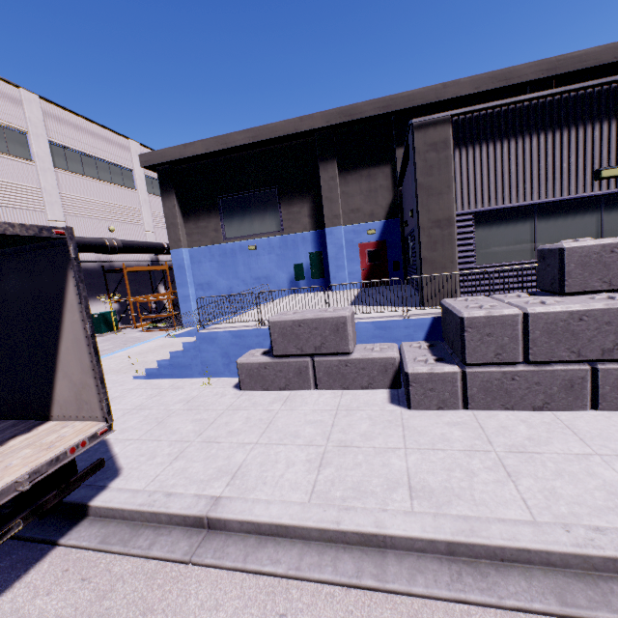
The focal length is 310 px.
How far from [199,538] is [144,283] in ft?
85.5

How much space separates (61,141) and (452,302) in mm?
25747

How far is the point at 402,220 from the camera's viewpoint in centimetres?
1614

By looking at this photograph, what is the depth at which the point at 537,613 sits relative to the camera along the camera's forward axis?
8.83 ft

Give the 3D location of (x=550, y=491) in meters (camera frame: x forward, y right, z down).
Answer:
(3.67, 2.87, 2.16)

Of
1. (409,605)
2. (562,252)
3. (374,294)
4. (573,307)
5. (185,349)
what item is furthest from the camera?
(374,294)

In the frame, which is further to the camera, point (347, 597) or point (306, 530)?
point (306, 530)

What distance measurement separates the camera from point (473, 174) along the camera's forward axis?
27.2 ft

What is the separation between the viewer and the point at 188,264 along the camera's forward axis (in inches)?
777

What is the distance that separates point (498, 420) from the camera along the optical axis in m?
5.27

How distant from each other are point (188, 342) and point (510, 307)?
8110 millimetres

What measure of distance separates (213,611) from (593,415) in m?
6.11

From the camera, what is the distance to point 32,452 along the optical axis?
380 cm

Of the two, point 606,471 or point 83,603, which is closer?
point 83,603

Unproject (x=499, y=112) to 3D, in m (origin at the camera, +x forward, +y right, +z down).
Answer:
(7.96, 4.91, -5.06)

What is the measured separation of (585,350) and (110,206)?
28.1m

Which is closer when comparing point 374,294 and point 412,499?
point 412,499

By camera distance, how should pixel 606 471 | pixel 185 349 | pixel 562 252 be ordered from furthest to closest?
1. pixel 185 349
2. pixel 562 252
3. pixel 606 471

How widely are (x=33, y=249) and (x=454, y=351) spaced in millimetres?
7150

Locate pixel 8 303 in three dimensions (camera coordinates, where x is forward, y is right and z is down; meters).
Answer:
(4.52, -4.40, -0.08)

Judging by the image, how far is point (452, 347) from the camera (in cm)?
634

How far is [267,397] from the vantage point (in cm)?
732

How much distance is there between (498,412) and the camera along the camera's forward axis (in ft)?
18.1
